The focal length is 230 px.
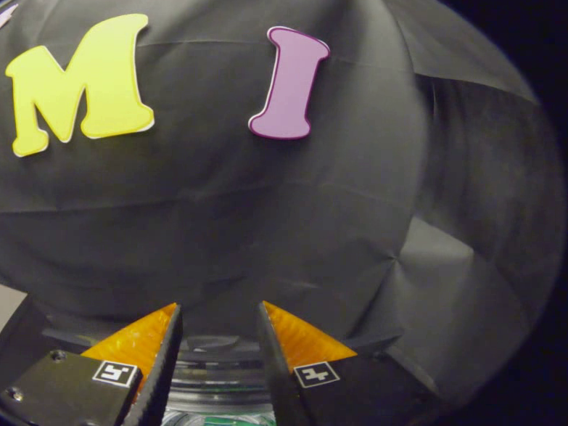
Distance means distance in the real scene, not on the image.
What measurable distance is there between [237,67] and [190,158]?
0.236m

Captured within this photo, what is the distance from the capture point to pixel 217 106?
392 millimetres

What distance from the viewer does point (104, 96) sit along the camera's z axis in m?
0.282

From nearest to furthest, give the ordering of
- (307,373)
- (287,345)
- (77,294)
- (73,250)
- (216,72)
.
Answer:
(307,373) < (287,345) < (216,72) < (73,250) < (77,294)

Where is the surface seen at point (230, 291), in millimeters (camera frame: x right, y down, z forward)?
(-157, 280, 675)

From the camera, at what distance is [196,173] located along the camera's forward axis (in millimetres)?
455

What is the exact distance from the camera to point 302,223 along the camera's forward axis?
61.9 cm

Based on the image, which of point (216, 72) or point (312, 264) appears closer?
point (216, 72)

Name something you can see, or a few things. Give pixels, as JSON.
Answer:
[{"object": "washing machine", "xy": [211, 379]}]

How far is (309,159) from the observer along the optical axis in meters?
0.536

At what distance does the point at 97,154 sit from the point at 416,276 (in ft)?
2.599

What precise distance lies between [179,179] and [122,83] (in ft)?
0.864

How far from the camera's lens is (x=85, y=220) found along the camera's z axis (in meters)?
0.401

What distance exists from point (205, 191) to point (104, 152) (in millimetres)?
242

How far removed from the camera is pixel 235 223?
0.561m

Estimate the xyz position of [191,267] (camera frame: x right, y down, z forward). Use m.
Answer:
(-0.246, 0.171, 0.581)

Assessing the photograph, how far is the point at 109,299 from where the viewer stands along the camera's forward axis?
0.545 metres

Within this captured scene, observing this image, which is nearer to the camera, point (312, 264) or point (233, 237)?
point (233, 237)
